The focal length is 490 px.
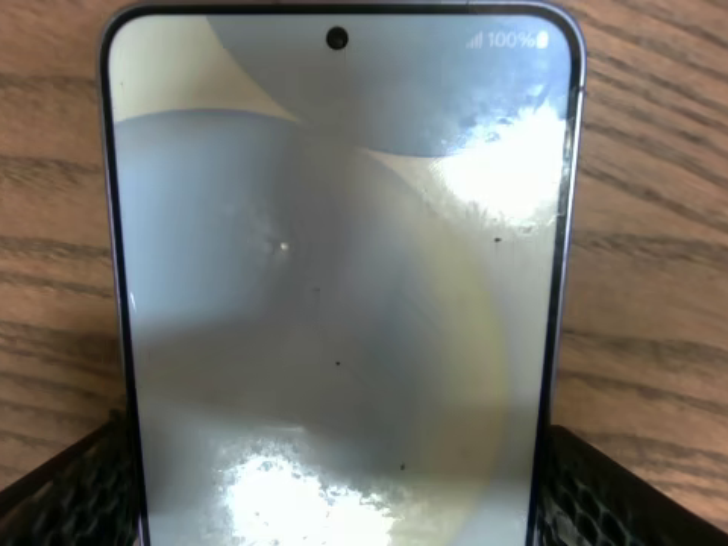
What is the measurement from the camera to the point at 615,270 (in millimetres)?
93

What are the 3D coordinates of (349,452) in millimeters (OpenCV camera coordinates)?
(-3, 32, 87)

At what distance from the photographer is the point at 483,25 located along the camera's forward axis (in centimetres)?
7.3

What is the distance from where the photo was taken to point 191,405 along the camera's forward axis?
0.277 ft

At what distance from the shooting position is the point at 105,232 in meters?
0.09

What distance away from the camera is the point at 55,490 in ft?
0.21

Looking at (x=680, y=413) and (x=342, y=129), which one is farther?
(x=680, y=413)

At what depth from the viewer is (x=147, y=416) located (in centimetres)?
8.5

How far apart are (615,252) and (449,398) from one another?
41 millimetres

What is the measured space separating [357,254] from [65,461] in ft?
0.18

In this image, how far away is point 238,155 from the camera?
0.08 meters

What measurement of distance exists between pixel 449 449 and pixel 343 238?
1.64 inches

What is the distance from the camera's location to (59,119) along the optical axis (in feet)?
0.28

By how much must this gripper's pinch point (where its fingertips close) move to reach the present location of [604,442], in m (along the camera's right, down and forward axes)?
(0.053, 0.000, 0.005)

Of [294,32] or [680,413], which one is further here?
[680,413]

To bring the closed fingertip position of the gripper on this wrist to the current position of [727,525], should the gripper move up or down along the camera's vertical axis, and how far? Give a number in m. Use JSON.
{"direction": "down", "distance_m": 0.019}

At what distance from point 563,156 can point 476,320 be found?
0.03m

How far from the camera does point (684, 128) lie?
88mm

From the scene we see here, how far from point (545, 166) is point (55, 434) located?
104 mm

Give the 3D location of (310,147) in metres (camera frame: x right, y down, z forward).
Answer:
(-0.008, -0.019, 0.076)

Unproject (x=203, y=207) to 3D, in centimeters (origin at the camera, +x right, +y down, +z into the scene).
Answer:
(-2.6, -1.1, 7.8)

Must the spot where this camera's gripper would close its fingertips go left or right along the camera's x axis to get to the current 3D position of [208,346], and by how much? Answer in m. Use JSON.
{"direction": "left", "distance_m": 0.022}

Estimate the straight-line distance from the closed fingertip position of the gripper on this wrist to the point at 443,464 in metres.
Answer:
0.02

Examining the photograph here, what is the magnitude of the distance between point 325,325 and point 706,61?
7.9 cm
